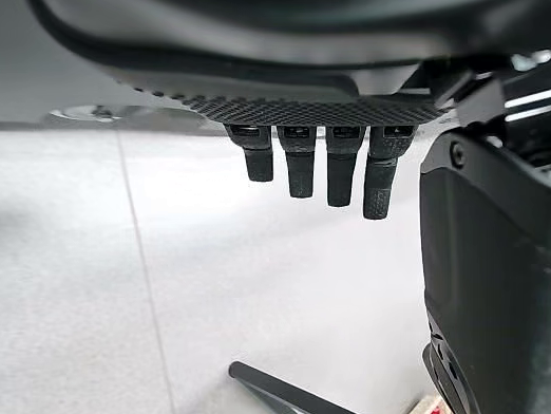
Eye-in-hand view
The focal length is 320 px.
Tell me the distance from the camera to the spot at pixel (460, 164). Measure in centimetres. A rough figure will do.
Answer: ~6 cm
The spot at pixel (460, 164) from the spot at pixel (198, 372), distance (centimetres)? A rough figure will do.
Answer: ~68 cm
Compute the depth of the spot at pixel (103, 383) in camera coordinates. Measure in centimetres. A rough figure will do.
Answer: ~53 cm
